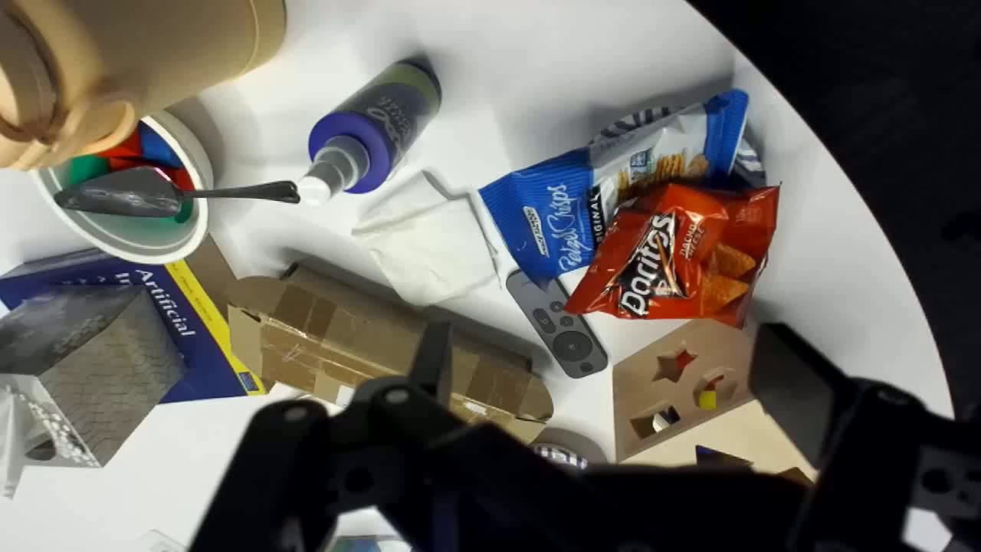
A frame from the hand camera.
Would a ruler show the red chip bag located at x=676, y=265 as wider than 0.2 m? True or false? False
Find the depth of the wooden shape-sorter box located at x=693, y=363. 48.7 cm
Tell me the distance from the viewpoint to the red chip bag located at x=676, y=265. 41.0 cm
